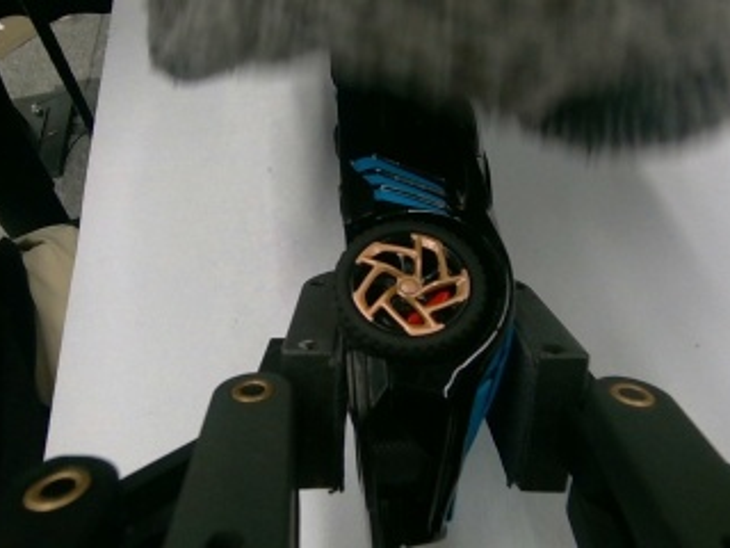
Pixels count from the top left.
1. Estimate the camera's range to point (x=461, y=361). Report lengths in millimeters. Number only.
73
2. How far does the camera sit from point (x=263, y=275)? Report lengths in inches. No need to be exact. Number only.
6
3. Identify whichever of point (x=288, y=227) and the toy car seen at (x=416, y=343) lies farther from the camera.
point (x=288, y=227)
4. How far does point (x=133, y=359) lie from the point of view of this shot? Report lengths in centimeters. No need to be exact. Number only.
14
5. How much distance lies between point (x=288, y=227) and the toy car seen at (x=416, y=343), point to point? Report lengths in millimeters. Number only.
96
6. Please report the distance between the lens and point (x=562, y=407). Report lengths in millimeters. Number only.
71
